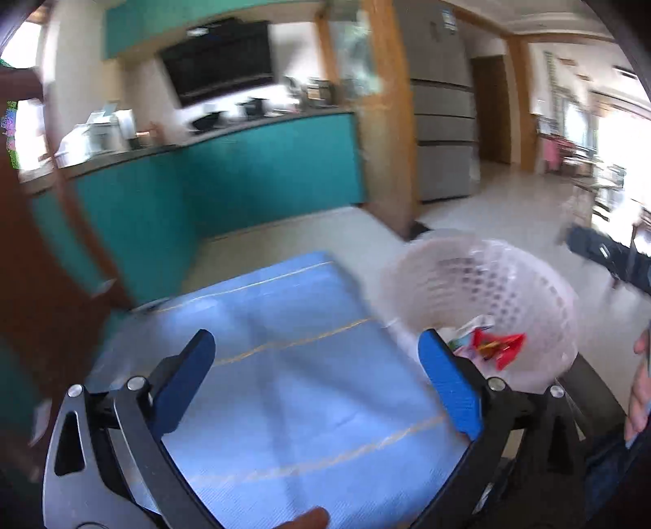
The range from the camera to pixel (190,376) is 0.083 meters.
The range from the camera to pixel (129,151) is 0.797 meters.
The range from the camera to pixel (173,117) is 1.659 meters.
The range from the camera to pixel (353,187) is 1.810 meters.
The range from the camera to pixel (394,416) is 0.178 meters.
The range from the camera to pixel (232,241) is 1.686 meters.
